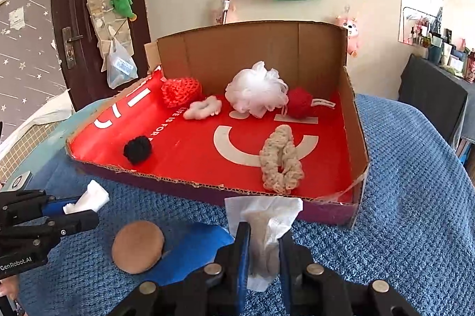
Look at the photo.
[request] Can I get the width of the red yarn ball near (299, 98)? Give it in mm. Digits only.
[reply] 32
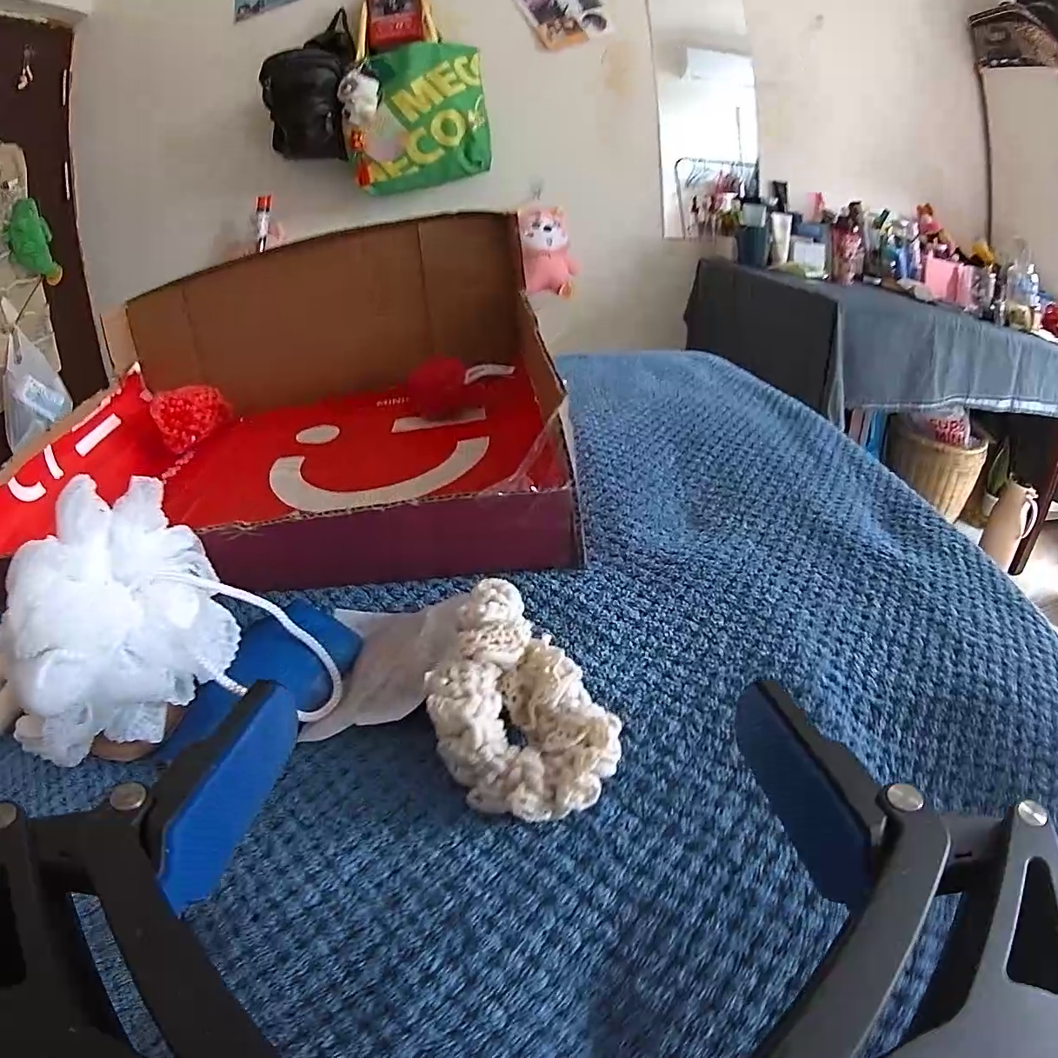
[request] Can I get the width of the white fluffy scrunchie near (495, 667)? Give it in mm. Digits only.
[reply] 44
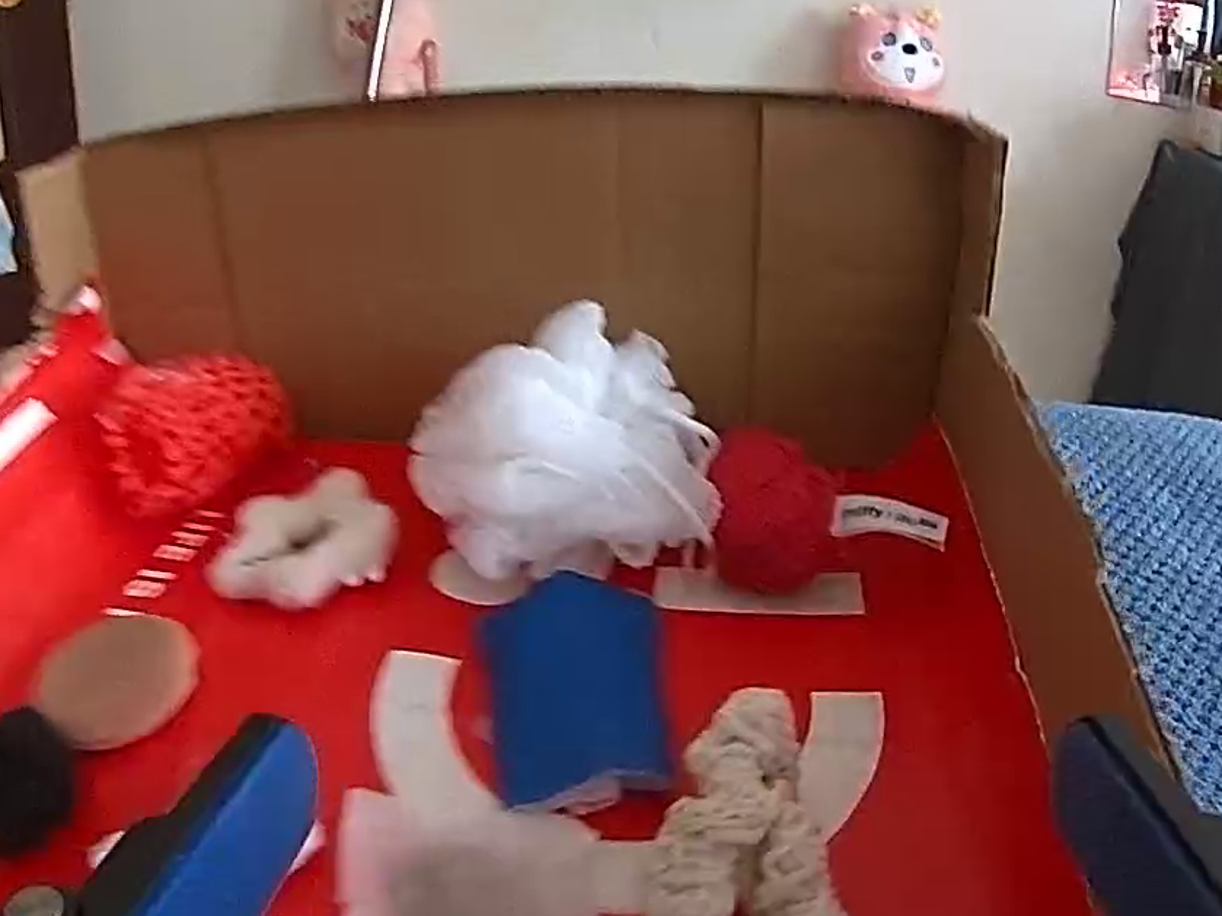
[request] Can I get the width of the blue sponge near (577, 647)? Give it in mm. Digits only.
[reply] 44
